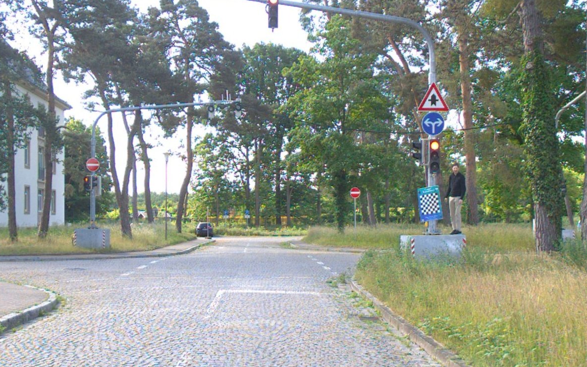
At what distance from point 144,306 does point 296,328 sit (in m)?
4.29

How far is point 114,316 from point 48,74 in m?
33.3

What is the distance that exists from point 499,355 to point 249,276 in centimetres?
1399

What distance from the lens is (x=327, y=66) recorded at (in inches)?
2004

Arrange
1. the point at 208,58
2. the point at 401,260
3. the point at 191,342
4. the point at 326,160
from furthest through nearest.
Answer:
the point at 208,58 > the point at 326,160 > the point at 401,260 > the point at 191,342

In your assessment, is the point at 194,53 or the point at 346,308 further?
the point at 194,53

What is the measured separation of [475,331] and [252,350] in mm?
2615

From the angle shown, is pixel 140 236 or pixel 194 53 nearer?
pixel 140 236

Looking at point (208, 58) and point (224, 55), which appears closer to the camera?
point (224, 55)

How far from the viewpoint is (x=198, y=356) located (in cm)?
892

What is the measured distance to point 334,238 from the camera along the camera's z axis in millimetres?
49641

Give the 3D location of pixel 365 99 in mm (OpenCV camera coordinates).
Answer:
(4634, -5133, 52074)

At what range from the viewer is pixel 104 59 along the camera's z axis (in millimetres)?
38188

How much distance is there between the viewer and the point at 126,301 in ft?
51.4

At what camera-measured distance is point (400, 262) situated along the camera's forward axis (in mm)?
17189

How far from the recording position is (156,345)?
31.6 ft

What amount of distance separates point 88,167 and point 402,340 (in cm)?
2901

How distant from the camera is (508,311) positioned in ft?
28.5

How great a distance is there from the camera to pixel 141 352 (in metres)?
9.18

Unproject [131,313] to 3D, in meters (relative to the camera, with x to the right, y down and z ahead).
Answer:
(-2.74, 2.10, 13.41)

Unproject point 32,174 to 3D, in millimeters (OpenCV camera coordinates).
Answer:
(-21608, -705, 65811)

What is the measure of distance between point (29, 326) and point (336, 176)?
4012 cm

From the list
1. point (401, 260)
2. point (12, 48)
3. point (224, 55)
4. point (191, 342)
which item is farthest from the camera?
point (224, 55)
